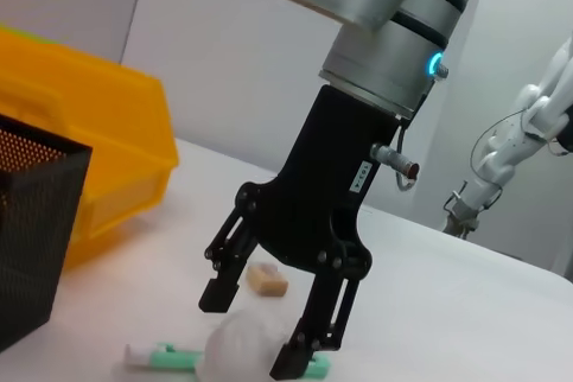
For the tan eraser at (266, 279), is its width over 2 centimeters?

yep

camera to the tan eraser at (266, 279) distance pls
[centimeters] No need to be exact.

54 centimeters

